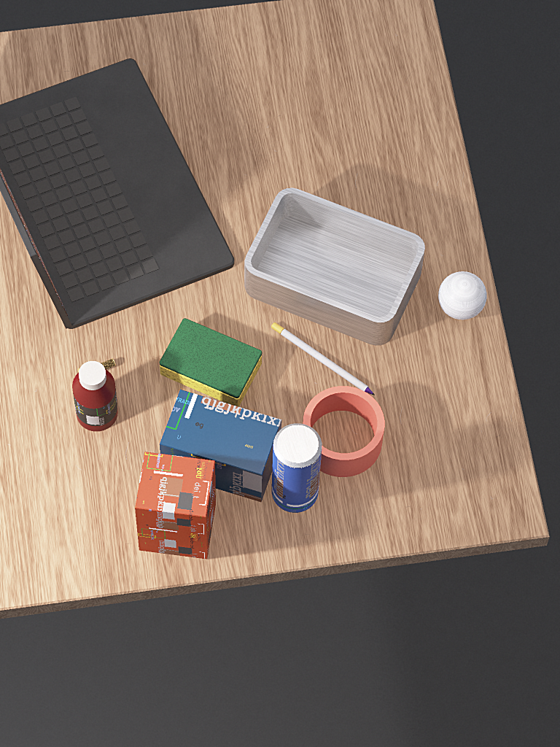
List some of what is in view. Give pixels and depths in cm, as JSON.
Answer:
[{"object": "box", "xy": [224, 441], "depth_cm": 259.7}, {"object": "can", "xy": [296, 467], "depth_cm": 252.8}]

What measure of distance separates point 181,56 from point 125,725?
1.066 m

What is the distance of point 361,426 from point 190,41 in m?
0.567

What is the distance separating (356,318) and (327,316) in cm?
4.4

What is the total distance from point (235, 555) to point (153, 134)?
0.555 metres

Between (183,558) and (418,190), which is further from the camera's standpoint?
(418,190)

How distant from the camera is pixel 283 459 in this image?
252.9 centimetres

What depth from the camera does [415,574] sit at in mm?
3566

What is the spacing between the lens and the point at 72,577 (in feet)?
8.550

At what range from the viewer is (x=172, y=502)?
2.514 metres

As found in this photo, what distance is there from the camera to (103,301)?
2747 millimetres

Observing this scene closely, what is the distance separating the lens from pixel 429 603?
3545mm

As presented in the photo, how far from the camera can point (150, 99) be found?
9.421ft

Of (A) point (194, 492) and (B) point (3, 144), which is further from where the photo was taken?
(B) point (3, 144)

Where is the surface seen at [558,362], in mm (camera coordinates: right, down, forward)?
(444, -17, 3730)

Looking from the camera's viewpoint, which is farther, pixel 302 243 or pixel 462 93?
pixel 462 93

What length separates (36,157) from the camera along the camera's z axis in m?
2.831

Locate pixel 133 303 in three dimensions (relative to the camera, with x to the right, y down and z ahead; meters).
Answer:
(-0.173, -0.083, 2.750)
